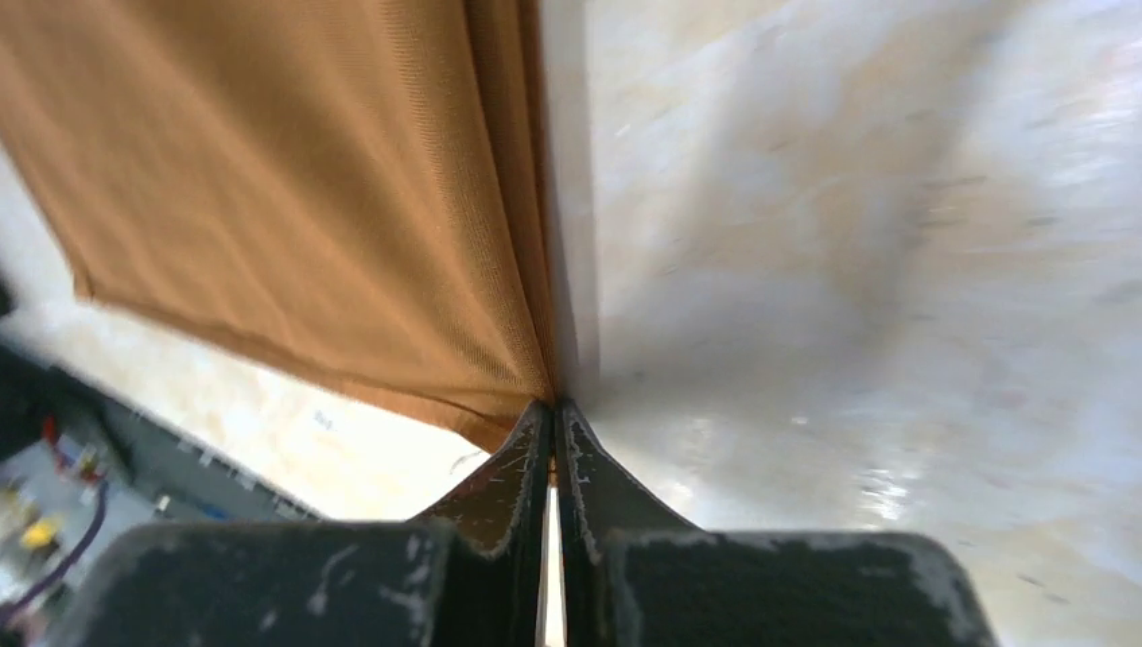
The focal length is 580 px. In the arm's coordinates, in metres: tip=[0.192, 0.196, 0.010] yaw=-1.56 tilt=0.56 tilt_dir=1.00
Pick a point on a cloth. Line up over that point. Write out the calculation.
Cloth: pixel (275, 151)
Going straight down, the gripper lands at: (558, 404)
Error right in the image ≈ -0.079 m
Error up in the image ≈ 0.055 m
Image right, in the arm's axes = (cos(yaw), sin(yaw)) = (cos(-1.56), sin(-1.56)) = (0.011, -1.000)
Image up, in the arm's axes = (-sin(yaw), cos(yaw)) = (1.000, 0.011)
Move = error right * image right + error up * image up = -0.079 * (0.011, -1.000) + 0.055 * (1.000, 0.011) = (0.054, 0.080) m
New position = tip + move = (0.192, 0.196) + (0.054, 0.080) = (0.246, 0.276) m
Distance to move = sqrt(0.054^2 + 0.080^2) = 0.097 m
Lined up before the move (within 0.02 m)? 0.097 >= 0.02, so no
